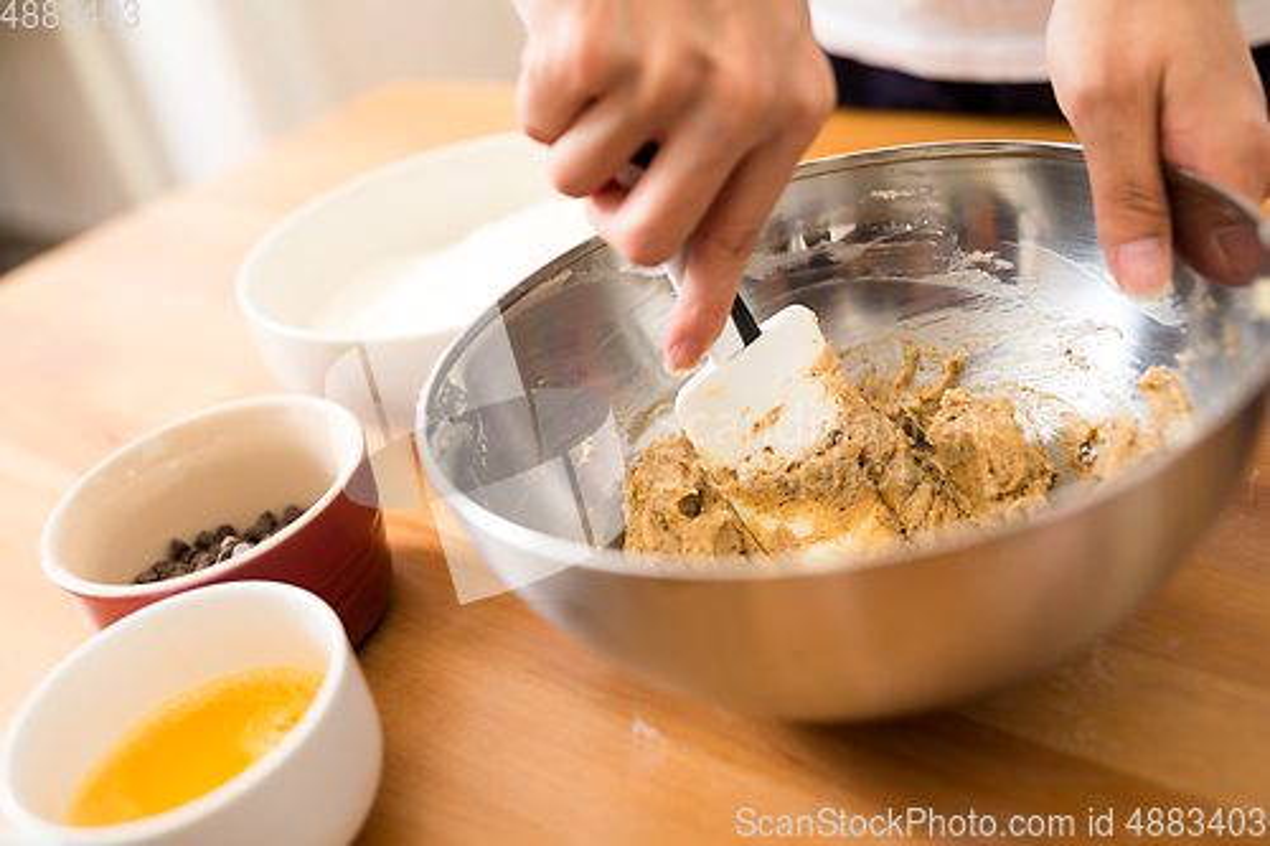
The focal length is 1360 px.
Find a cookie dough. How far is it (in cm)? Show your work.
Location: (885, 473)
Edge pixels: (631, 519), (1189, 412)
Size in the image = √((1189 − 631)² + (519 − 412)²) = 568 px
True size ≈ 16.9 cm
Distance from the camera = focal length × true size ÷ size in the image = 1360 × 16.9 ÷ 568 = 40.5 cm
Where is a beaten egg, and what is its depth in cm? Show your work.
Location: (194, 745)
Edge pixels: (67, 819), (321, 674)
Size in the image = √((321 − 67)² + (819 − 674)²) = 292 px
True size ≈ 7.3 cm
Distance from the camera = focal length × true size ÷ size in the image = 1360 × 7.3 ÷ 292 = 34.0 cm
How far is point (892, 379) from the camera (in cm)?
44.8
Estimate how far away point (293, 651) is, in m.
0.355
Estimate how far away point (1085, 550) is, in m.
0.288
